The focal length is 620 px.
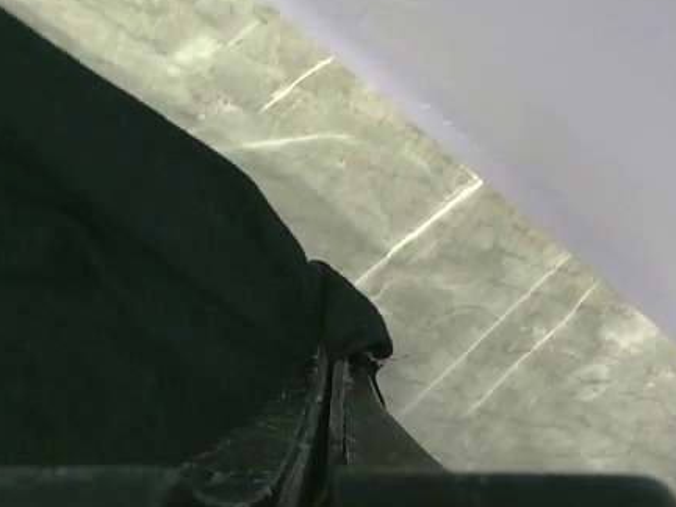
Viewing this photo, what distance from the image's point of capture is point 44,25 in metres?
0.186

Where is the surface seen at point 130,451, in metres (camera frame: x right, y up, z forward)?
(-0.062, -0.059, 0.182)

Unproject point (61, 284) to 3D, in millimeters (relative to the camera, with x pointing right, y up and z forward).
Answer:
(-82, -9, 184)

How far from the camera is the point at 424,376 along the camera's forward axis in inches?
8.27

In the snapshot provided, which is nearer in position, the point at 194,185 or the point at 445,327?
the point at 194,185

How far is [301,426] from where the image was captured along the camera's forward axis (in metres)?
0.095

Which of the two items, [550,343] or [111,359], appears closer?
[111,359]

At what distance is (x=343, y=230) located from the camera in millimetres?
207

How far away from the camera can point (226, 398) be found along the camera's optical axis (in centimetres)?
19.1

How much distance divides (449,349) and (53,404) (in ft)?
0.418

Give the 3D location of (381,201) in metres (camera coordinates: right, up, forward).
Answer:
(0.015, 0.018, 0.213)

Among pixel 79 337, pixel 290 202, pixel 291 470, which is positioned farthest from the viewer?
pixel 290 202

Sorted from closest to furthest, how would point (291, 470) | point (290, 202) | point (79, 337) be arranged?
point (291, 470) < point (79, 337) < point (290, 202)

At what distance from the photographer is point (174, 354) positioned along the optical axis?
0.188 metres

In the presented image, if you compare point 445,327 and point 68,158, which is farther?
point 445,327

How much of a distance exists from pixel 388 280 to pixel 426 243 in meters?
0.020

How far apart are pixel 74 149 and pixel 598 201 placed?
171 mm

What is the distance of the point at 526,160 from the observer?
0.218 metres

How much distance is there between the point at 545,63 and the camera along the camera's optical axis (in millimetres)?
175

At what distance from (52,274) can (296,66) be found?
102 millimetres

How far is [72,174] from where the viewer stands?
184 mm

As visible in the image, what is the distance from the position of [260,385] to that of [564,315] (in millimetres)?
118

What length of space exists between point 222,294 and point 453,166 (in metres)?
0.094
